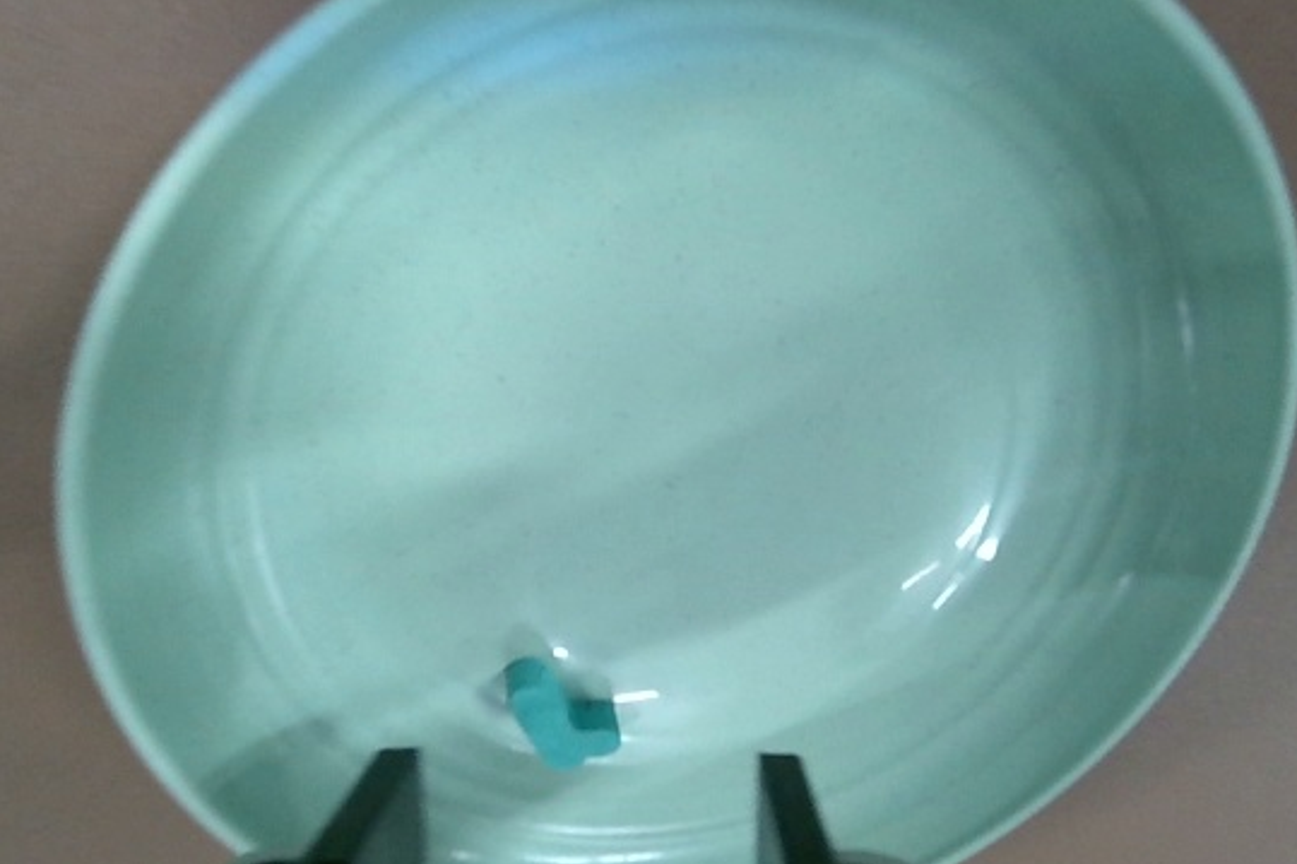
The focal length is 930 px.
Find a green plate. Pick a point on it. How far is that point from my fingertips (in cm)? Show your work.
Where the fingertips would meet: at (594, 800), depth ≈ 16.4 cm
Green plate: at (674, 314), depth ≈ 15.0 cm
Forward = object depth - fingertip depth = 15.0 - 16.4 = -1.4 cm
Right of the fingertips ≈ 1.4 cm
Down from the fingertips ≈ -8.3 cm
Total distance = √(forward² + right² + down²) = √((-1.4)² + 1.4² + (-8.3)²) = 8.5 cm
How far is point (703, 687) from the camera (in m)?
0.19
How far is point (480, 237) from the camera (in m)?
0.14
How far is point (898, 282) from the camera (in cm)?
15.5
